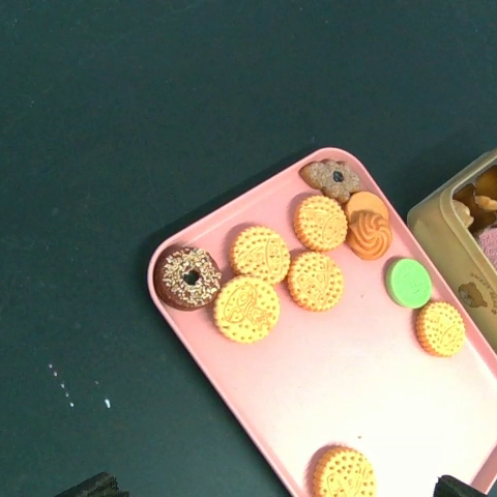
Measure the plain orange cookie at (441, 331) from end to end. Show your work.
Actual size ≈ 4.6 cm
Edge pixels: (441, 302), (441, 356)
Size in the image = 356 - 302 = 54 px
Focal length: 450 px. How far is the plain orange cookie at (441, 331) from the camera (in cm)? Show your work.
Depth = focal length × actual size / size in the image = 450 × 4.6 / 54 = 38.3 cm
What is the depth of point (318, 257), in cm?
35.5
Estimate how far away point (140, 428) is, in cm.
28.2
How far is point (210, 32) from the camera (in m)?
0.39
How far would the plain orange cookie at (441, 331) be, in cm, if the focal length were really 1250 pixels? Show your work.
Depth = focal length × actual size / size in the image = 1250 × 4.6 / 54 = 106.5 cm
